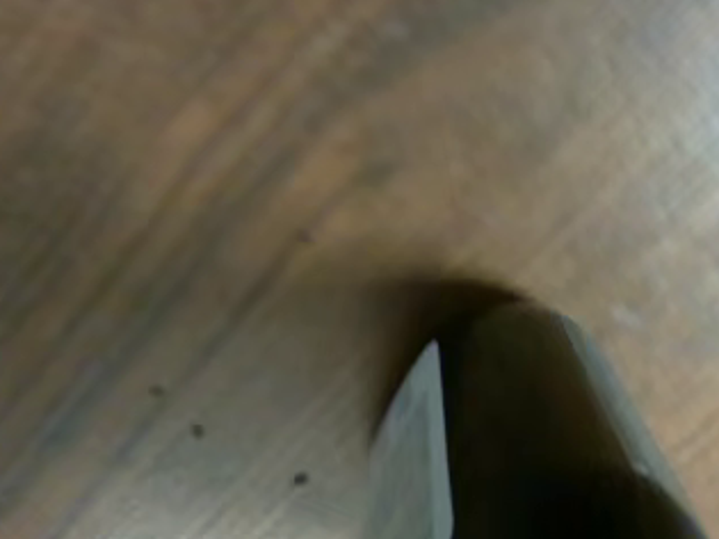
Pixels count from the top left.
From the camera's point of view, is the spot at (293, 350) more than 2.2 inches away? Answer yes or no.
yes
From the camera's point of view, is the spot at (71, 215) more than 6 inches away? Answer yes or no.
no
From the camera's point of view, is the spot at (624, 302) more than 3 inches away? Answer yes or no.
yes
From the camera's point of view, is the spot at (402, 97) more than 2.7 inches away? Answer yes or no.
yes
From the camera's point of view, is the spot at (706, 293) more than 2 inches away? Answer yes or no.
yes
